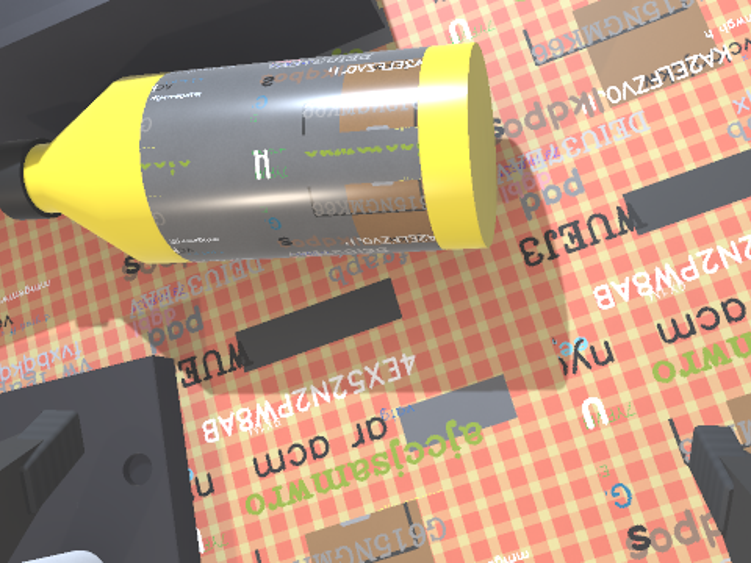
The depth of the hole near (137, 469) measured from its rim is 0.4 cm.
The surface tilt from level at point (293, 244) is 77 degrees.
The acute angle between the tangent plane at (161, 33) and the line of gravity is 0 degrees.
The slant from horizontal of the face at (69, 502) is 0 degrees.
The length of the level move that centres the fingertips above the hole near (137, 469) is 13.6 cm.
